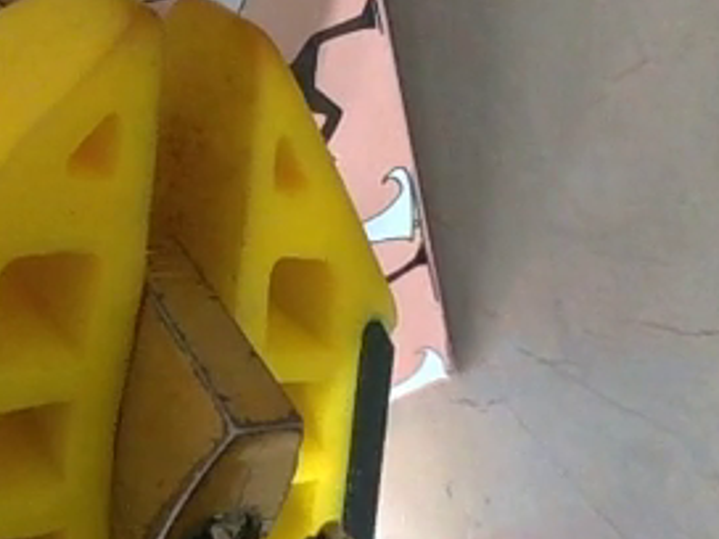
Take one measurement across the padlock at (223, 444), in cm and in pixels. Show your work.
Actual size ≈ 1.6 cm
Endpoints: (120, 427), (297, 457)
Size in the image = √((297 - 120)² + (457 - 427)²) = 180 px
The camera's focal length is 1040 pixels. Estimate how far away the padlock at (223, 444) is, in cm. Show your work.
Distance from the camera = focal length · actual size / size in the image = 1040 · 1.6 / 180 = 9.2 cm
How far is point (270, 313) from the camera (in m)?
0.111
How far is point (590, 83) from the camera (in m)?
0.145
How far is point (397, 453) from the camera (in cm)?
28.7
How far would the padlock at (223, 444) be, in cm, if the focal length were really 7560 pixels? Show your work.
Distance from the camera = focal length · actual size / size in the image = 7560 · 1.6 / 180 = 67.2 cm
